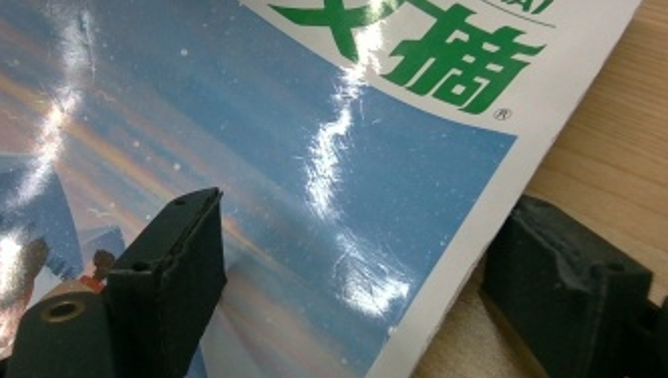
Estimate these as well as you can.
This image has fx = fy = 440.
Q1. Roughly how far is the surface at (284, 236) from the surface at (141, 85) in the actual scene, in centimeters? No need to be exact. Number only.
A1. 6

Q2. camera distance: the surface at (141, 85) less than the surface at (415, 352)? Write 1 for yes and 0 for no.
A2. 0

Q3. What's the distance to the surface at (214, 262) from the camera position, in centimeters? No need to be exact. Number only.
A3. 8

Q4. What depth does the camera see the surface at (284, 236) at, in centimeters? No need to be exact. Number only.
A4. 10

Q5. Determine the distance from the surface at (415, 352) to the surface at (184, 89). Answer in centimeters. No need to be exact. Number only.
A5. 9

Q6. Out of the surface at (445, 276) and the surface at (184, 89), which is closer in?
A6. surface at (445, 276)

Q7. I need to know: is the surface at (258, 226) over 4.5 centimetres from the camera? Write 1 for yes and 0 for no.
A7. 1

